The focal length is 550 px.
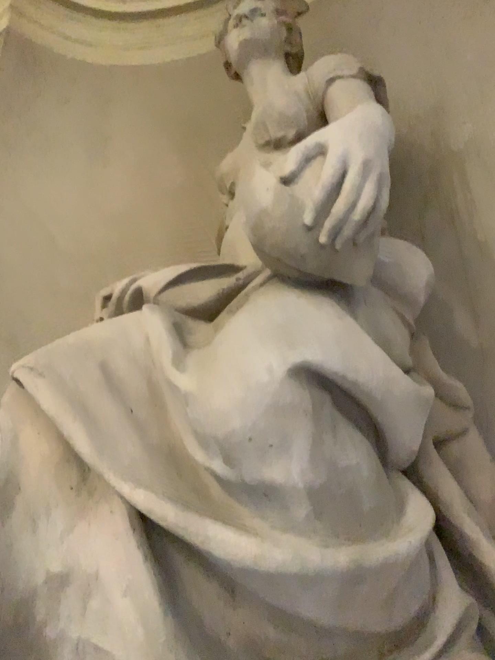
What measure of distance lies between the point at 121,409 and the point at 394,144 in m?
1.87

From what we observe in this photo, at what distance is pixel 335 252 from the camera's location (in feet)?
4.16

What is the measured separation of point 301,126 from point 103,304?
1.00 m

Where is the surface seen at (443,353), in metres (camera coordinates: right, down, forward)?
(0.75, 0.10, 2.12)

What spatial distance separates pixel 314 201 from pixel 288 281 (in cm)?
27

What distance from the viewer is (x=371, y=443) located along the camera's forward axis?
4.41 ft

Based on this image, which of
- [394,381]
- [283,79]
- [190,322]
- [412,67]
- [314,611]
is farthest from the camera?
[412,67]

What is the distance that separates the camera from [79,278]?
3.02 m

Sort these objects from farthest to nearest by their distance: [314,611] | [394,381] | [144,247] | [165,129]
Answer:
[165,129] > [144,247] > [394,381] > [314,611]

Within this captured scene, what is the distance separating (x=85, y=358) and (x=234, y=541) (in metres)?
0.58

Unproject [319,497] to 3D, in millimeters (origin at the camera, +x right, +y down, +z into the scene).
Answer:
(146, 346, 1133)

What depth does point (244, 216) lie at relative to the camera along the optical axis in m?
1.35

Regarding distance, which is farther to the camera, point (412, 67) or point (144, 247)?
point (144, 247)

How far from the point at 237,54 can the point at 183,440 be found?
1.89 metres

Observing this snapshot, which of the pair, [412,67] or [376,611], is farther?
[412,67]

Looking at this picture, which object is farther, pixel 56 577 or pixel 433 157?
pixel 433 157

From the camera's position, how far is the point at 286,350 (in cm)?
113

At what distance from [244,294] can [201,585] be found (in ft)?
2.28

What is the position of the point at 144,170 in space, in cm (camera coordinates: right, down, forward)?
(-63, -95, 333)

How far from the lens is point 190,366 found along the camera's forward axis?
1.23 m

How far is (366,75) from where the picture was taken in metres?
2.12

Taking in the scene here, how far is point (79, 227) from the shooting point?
10.3 ft

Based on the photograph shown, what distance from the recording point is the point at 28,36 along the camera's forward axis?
11.5 feet
